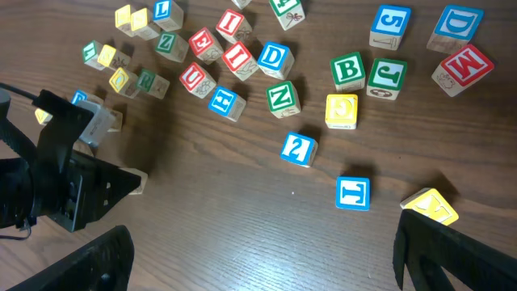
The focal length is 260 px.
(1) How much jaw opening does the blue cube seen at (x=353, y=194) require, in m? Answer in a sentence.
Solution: The blue cube seen at (x=353, y=194) measures 0.031 m across.
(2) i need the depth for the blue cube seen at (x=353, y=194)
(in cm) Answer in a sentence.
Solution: The camera sees the blue cube seen at (x=353, y=194) at a depth of 24.8 cm.
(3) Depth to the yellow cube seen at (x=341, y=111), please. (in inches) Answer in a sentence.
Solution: From the viewpoint of this photo, the yellow cube seen at (x=341, y=111) is 10.4 in away.
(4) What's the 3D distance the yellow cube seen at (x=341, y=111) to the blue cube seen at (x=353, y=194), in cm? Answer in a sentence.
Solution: The distance from the yellow cube seen at (x=341, y=111) to the blue cube seen at (x=353, y=194) is 8.3 cm.
